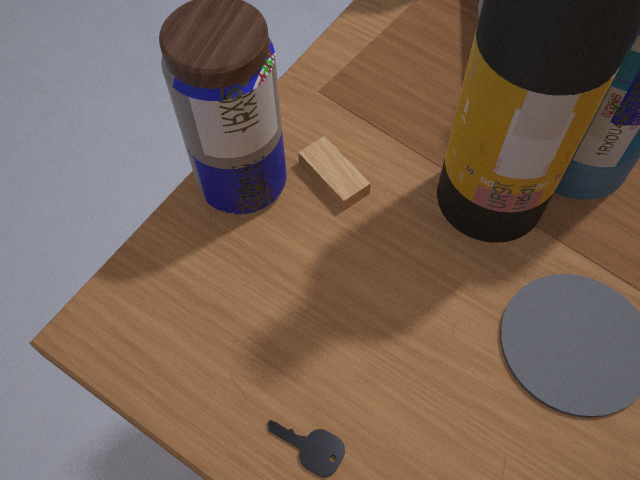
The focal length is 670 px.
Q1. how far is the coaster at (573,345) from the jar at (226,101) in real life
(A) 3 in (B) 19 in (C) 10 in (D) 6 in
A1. (C)

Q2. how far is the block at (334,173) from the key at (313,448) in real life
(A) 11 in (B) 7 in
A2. (B)

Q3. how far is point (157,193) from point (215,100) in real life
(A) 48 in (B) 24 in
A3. (A)

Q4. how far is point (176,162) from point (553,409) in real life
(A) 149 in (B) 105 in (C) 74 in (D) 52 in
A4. (D)

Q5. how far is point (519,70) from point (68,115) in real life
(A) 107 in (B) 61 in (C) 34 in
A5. (B)

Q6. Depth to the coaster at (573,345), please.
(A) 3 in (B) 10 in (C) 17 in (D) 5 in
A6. (C)

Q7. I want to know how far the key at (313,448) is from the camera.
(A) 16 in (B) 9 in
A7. (A)

